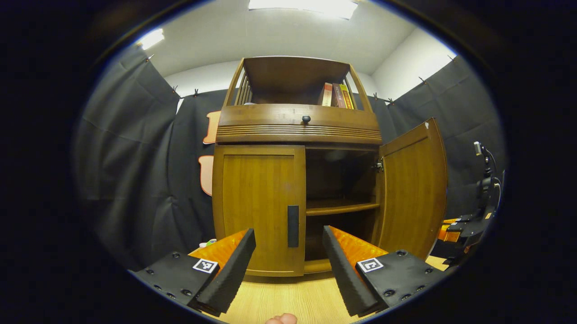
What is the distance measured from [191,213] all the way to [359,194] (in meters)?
1.147

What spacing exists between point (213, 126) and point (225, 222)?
861mm

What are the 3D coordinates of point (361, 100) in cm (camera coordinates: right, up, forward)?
(33.4, 32.8, 53.0)

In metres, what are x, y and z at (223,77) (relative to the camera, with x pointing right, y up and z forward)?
(-0.897, 1.395, 1.529)

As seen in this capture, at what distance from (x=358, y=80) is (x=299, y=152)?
548 mm

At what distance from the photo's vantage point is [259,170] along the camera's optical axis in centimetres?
41.2

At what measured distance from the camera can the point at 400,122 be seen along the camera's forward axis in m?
0.961

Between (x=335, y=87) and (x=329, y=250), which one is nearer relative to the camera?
(x=329, y=250)

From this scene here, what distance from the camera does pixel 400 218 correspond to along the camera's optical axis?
1.017 feet

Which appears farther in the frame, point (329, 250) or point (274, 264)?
point (274, 264)

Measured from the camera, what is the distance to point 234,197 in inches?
15.36

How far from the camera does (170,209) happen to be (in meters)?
0.735

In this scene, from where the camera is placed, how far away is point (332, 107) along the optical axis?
464mm

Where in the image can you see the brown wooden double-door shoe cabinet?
(297, 135)

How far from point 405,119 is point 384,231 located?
1.139m

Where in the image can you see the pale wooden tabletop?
[288,297]

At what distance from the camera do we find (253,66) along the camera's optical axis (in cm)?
64.4

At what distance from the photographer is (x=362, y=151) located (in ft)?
1.540

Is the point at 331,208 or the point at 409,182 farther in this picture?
the point at 331,208
